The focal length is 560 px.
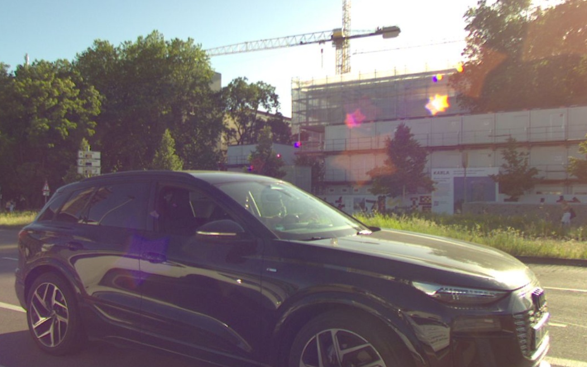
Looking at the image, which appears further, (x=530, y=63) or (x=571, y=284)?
(x=530, y=63)

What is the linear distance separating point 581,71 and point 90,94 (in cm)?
5184

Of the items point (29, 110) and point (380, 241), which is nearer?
point (380, 241)

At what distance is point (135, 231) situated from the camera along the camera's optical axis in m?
4.42

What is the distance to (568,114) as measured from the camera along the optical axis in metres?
46.5

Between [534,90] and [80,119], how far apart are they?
46.4 m

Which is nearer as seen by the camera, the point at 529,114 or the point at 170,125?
the point at 529,114

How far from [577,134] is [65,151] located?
161 feet

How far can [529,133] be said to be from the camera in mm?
47544

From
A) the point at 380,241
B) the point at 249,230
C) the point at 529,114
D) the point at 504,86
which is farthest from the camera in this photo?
the point at 504,86

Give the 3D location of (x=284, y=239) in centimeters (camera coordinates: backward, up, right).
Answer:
(-400, -38, -8)

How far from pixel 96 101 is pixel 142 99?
31.5 ft

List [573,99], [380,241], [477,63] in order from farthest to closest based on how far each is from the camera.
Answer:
1. [477,63]
2. [573,99]
3. [380,241]

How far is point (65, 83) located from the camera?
61.4 metres

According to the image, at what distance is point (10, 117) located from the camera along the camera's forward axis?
2297 inches

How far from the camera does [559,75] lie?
56.6 m

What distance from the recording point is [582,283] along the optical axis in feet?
30.7

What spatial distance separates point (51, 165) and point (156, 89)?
21.8m

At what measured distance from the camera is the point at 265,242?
3.83 m

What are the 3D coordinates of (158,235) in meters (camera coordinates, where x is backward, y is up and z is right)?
(-4.16, -0.38, -1.04)

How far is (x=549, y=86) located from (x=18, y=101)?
180 ft

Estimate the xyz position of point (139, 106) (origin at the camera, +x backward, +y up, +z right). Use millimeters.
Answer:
(-72108, 10053, -20629)

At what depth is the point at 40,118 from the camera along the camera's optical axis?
58.9 metres
